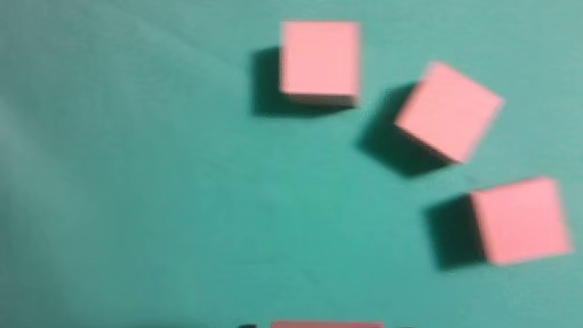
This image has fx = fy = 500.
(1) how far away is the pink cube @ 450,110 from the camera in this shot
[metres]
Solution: 0.201
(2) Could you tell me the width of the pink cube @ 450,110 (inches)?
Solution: 1.3
